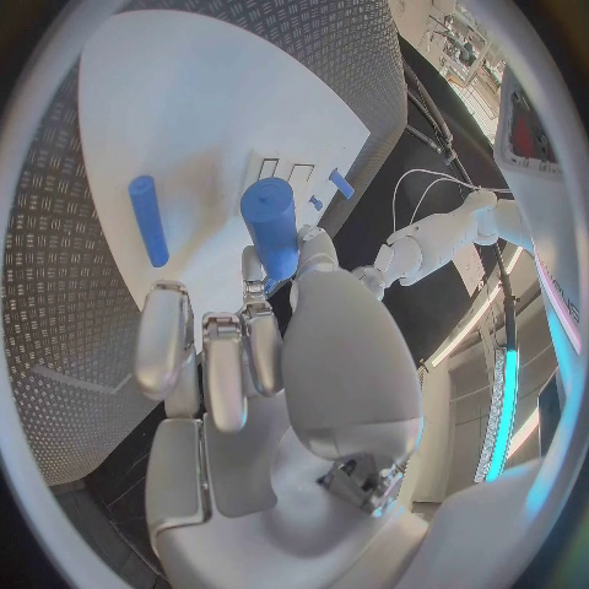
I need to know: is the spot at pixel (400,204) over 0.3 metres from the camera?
yep
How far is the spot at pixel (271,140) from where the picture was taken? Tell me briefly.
Estimated at 0.117 metres.
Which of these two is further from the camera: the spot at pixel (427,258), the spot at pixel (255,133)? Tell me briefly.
The spot at pixel (427,258) is the more distant one.
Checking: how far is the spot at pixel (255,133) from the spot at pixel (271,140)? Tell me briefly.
Around 0.020 metres, point to point.
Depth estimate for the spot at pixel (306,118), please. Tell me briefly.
The spot at pixel (306,118) sits about 0.124 metres away.
